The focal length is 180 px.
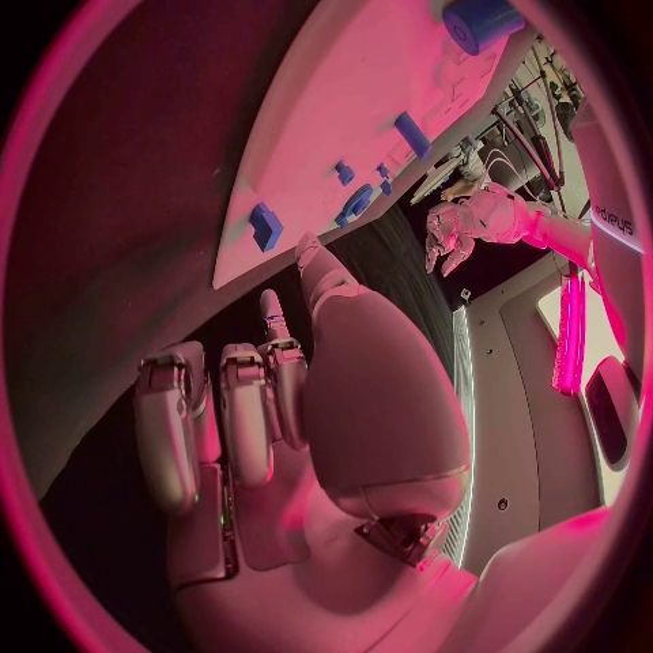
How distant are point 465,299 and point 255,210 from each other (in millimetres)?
3551

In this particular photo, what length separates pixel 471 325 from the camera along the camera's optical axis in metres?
2.20

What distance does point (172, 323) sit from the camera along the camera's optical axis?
6.61 inches

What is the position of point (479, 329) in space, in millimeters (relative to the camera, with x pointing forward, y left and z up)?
(1999, -2206, -35)

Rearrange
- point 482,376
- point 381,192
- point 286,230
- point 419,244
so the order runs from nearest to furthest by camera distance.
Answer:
point 286,230, point 381,192, point 482,376, point 419,244

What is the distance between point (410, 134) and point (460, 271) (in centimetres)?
327.1

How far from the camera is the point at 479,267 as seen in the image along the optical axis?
7.405 feet

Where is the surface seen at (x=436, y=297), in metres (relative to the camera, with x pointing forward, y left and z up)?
(2.160, -1.530, 0.317)

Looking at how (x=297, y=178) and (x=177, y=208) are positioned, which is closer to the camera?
(x=177, y=208)

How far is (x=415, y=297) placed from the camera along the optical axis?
1.65 meters

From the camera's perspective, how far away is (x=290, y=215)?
176 millimetres

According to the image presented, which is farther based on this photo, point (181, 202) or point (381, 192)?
point (381, 192)

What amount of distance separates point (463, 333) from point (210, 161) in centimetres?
303.7

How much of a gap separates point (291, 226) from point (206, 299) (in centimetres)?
12.6

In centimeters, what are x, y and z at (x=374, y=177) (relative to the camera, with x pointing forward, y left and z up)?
(24.9, -8.5, 19.1)

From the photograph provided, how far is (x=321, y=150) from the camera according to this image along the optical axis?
10.6cm

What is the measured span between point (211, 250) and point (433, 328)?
2.06 meters

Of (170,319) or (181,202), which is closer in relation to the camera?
(181,202)

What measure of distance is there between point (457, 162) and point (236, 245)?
186.8 centimetres

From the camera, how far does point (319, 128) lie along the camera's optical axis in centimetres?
8.3

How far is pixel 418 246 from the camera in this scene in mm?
2314

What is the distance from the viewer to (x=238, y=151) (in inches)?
3.13

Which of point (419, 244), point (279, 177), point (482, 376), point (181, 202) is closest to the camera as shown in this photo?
point (181, 202)
